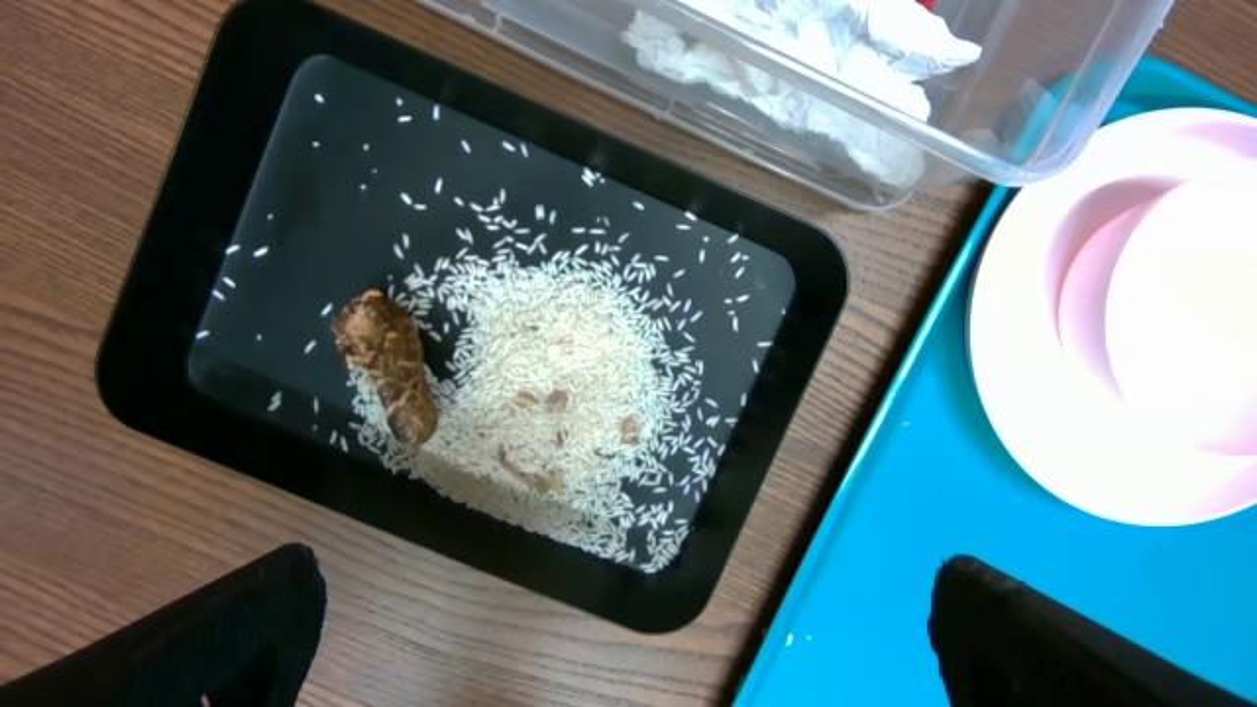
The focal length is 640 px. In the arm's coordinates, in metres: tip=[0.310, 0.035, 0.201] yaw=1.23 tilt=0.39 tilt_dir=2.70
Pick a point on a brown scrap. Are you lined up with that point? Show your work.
Brown scrap: at (374, 326)
Where the gripper would land: (610, 397)
Error right in the image ≈ -0.101 m
Error up in the image ≈ 0.033 m
Image right, in the arm's axes = (cos(yaw), sin(yaw)) = (cos(1.23), sin(1.23)) = (0.334, 0.942)
Image up, in the arm's axes = (-sin(yaw), cos(yaw)) = (-0.942, 0.334)
Move = error right × image right + error up × image up = -0.101 × (0.334, 0.942) + 0.033 × (-0.942, 0.334) = (-0.065, -0.084) m
New position = tip + move = (0.310, 0.035) + (-0.065, -0.084) = (0.245, -0.049) m
Distance to move = √((-0.065)² + (-0.084)²) = 0.106 m
Lined up (within 0.02 m)? 0.106 ≥ 0.02, so no
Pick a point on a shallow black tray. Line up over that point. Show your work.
Shallow black tray: at (277, 32)
Where the gripper would land: (610, 397)
Error right in the image ≈ -0.138 m
Error up in the image ≈ 0.154 m
Image right, in the arm's axes = (cos(yaw), sin(yaw)) = (cos(1.23), sin(1.23)) = (0.334, 0.942)
Image up, in the arm's axes = (-sin(yaw), cos(yaw)) = (-0.942, 0.334)
Move = error right × image right + error up × image up = -0.138 × (0.334, 0.942) + 0.154 × (-0.942, 0.334) = (-0.191, -0.079) m
New position = tip + move = (0.310, 0.035) + (-0.191, -0.079) = (0.119, -0.044) m
Distance to move = √((-0.191)² + (-0.079)²) = 0.207 m
Lined up already (within 0.02 m)? 0.207 ≥ 0.02, so no
